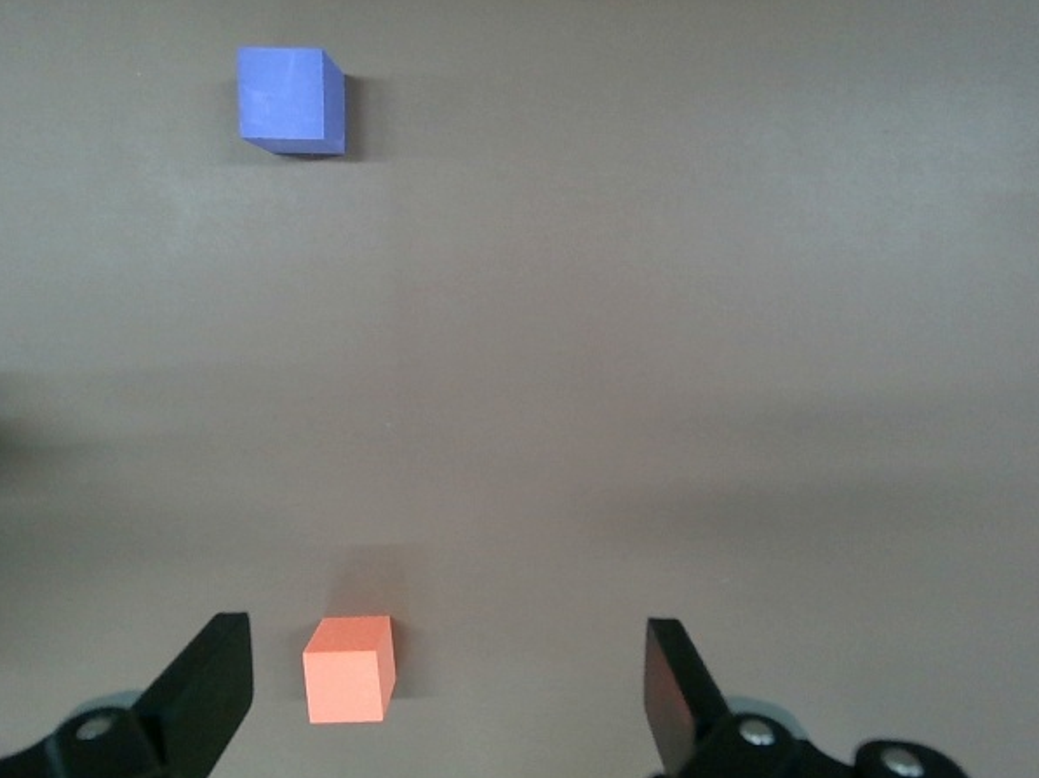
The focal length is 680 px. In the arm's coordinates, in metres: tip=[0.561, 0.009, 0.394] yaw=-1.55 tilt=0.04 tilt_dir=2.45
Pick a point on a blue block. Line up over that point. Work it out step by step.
Blue block: at (291, 86)
Where the gripper would land: (492, 388)
Error right in the image ~ -0.133 m
Error up in the image ~ 0.220 m
Image right, in the arm's axes = (cos(yaw), sin(yaw)) = (cos(-1.55), sin(-1.55)) = (0.021, -1.000)
Image up, in the arm's axes = (-sin(yaw), cos(yaw)) = (1.000, 0.021)
Move = error right * image right + error up * image up = -0.133 * (0.021, -1.000) + 0.220 * (1.000, 0.021) = (0.217, 0.138) m
Goal = tip + move = (0.561, 0.009) + (0.217, 0.138) = (0.778, 0.147) m
Length of the move = sqrt(0.217**2 + 0.138**2) = 0.257 m
Lined up already (within 0.02 m)? 0.257 >= 0.02, so no
